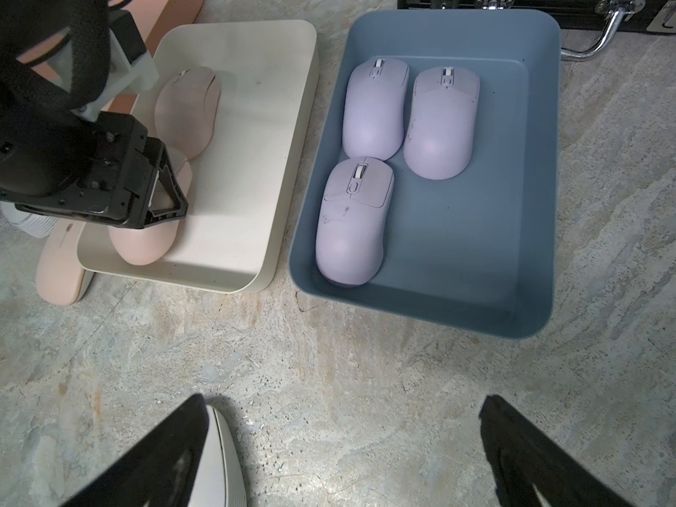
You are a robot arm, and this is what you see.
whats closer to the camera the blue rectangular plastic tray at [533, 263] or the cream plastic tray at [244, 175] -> The blue rectangular plastic tray
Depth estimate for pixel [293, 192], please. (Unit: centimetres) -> 28.9 centimetres
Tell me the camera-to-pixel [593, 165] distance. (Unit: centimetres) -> 24.7 centimetres
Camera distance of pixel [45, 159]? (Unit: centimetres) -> 16.4 centimetres
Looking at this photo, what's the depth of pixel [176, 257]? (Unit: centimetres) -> 29.0 centimetres
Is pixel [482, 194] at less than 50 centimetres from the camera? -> Yes
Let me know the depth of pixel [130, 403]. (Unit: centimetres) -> 25.6 centimetres
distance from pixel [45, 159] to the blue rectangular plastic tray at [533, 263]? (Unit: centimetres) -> 32.7 centimetres
